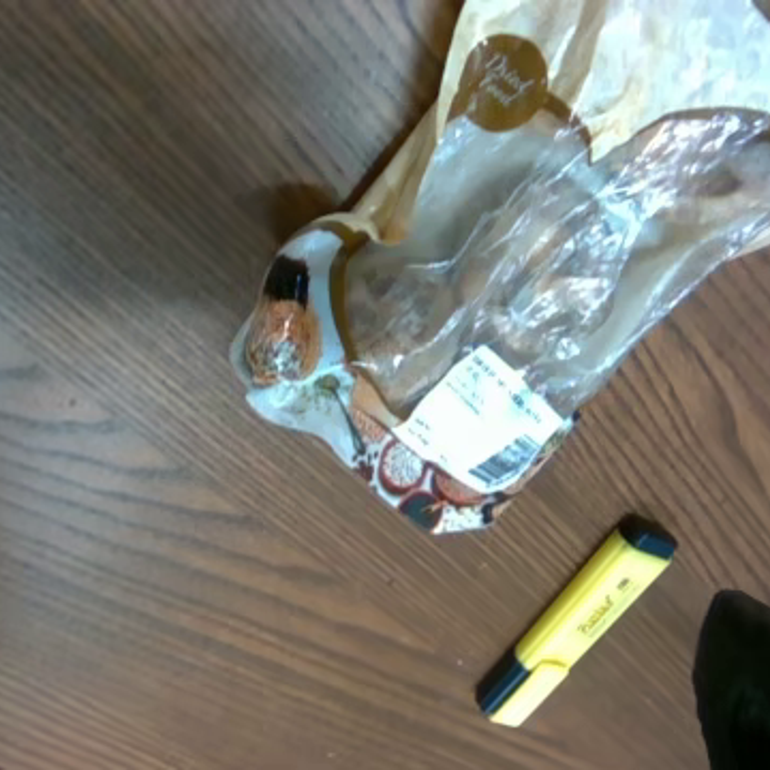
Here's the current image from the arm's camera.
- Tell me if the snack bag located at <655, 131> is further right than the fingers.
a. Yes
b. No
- a. Yes
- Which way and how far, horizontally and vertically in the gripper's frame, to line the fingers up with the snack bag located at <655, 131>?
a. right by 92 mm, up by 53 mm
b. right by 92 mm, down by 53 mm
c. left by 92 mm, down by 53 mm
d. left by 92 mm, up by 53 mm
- a. right by 92 mm, up by 53 mm
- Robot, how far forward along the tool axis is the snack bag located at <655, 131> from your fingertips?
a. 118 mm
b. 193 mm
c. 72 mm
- a. 118 mm
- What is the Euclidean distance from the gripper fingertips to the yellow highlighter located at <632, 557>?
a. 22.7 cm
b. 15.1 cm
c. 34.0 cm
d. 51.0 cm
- a. 22.7 cm
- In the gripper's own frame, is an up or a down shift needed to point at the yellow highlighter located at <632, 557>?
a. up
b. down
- b. down
